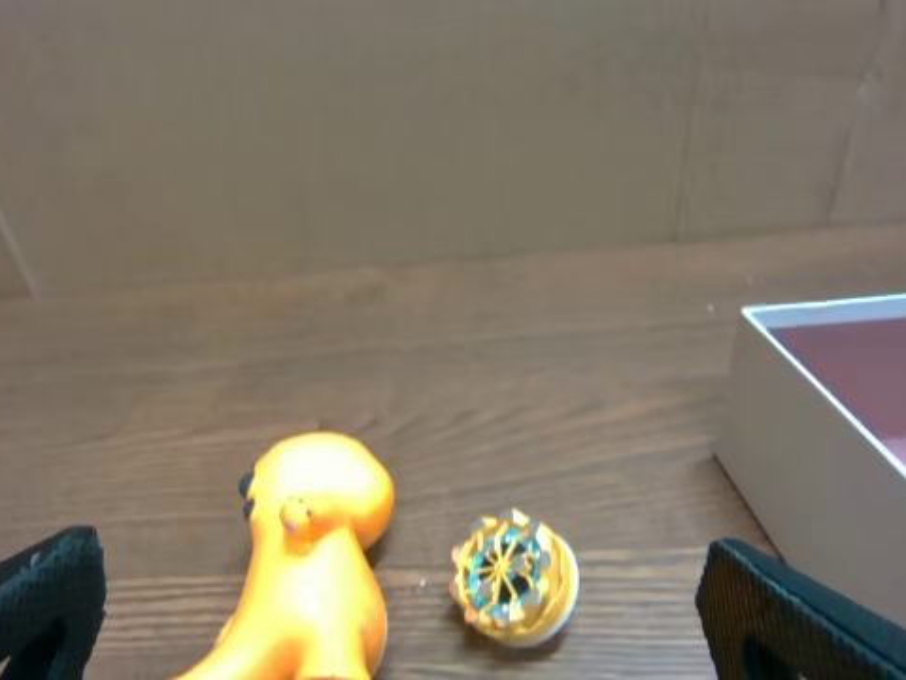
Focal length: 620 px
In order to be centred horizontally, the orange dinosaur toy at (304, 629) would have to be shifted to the right.
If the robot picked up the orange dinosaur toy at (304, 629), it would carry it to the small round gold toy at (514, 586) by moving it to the right in the frame.
